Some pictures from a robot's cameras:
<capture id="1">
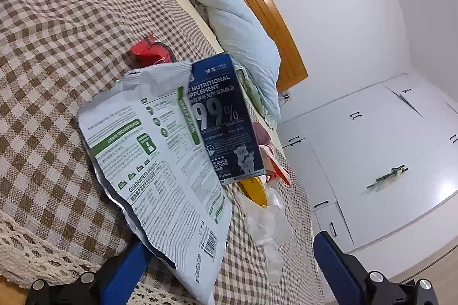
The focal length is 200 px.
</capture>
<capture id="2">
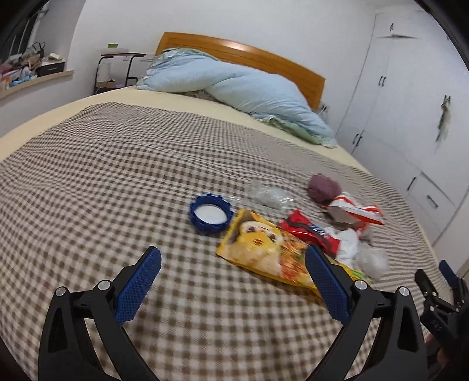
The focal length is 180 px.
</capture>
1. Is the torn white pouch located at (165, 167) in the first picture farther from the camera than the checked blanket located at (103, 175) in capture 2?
No
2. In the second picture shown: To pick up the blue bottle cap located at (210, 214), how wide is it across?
5.3 centimeters
